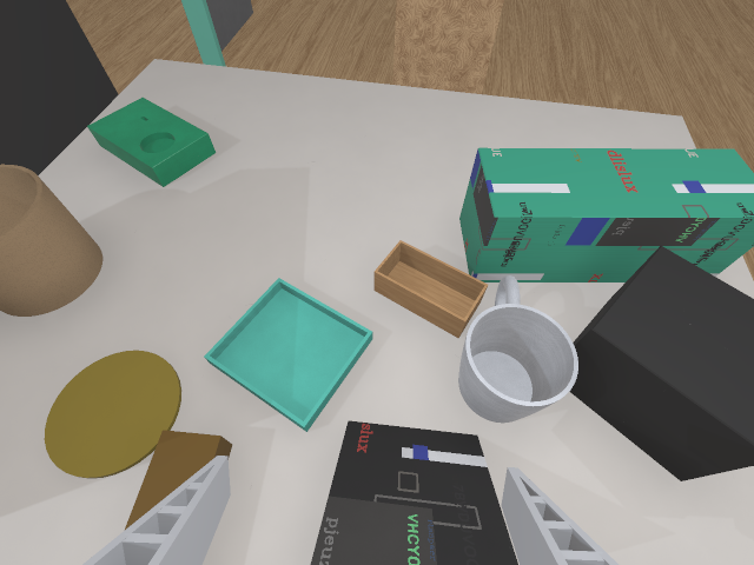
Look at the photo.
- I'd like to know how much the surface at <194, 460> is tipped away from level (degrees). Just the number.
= 0
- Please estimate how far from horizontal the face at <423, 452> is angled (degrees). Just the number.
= 45
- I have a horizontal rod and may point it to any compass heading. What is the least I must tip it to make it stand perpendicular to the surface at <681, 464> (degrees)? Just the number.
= 0
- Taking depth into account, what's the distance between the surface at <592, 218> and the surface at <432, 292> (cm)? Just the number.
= 13.5
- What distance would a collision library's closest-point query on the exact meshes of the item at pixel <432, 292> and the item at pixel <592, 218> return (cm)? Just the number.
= 1.4
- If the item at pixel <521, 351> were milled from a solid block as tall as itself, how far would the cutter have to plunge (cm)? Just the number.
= 5.9
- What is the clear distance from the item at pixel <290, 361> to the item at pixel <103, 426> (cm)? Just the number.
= 2.4
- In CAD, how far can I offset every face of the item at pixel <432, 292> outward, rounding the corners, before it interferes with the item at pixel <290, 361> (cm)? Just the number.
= 4.0
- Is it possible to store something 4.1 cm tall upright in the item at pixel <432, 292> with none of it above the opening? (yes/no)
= no
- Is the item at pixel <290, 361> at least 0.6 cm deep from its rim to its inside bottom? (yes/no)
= yes
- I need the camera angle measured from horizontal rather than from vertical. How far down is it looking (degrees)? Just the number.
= 56
